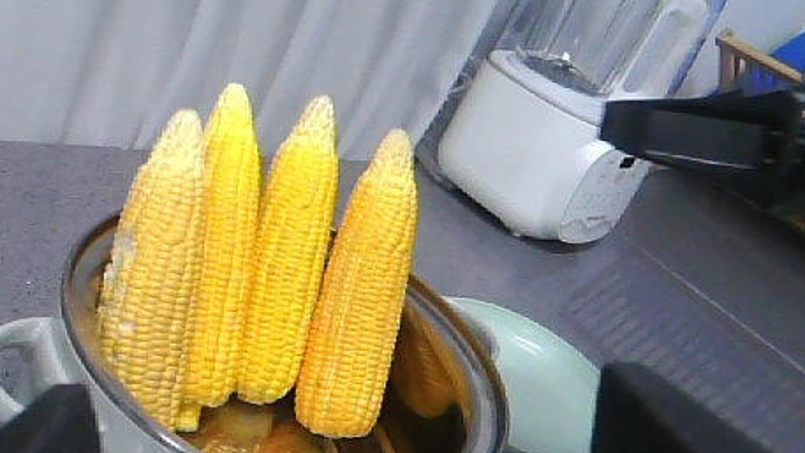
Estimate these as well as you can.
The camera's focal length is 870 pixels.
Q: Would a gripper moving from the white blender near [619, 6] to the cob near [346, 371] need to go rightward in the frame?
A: No.
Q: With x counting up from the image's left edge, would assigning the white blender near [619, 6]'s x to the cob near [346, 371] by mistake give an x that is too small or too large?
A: Too large.
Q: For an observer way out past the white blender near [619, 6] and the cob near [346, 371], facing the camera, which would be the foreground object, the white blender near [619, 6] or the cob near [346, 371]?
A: The white blender.
